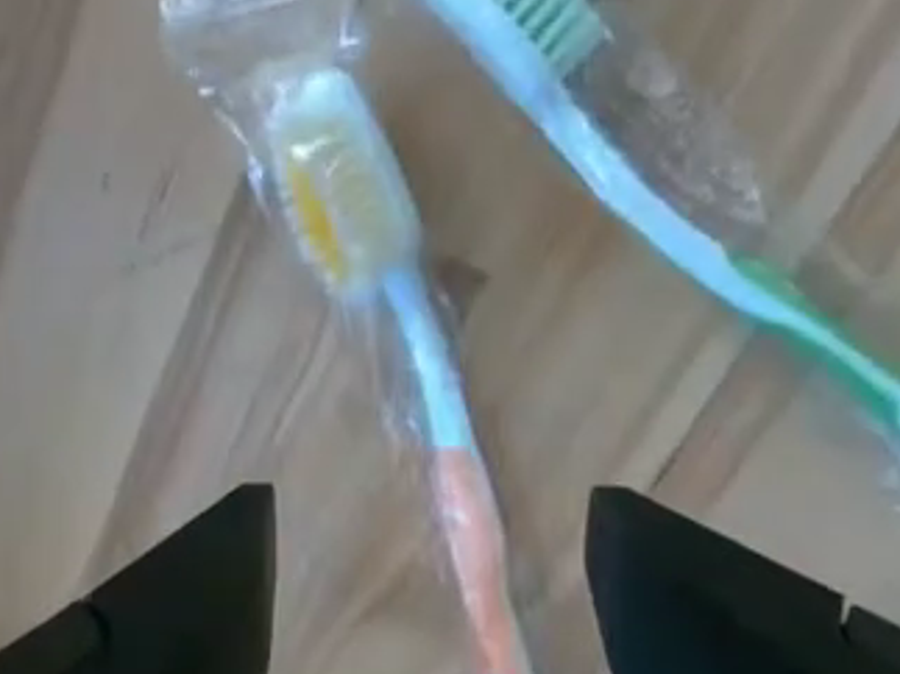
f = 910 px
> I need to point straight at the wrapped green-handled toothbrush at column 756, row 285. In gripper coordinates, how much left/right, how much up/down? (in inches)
Shift 2.0 inches to the right and 0.9 inches up.
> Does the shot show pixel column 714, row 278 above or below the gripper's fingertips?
In the shot, pixel column 714, row 278 is above the gripper's fingertips.
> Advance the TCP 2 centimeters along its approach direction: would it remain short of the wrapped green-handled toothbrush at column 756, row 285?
Yes
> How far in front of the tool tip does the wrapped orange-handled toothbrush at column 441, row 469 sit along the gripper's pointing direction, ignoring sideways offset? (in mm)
Roughly 49 millimeters ahead of the tips.
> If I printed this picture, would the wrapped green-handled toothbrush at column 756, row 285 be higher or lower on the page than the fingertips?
In the picture, the wrapped green-handled toothbrush at column 756, row 285 appears higher than the fingertips.
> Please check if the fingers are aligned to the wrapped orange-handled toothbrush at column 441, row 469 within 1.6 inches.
Yes
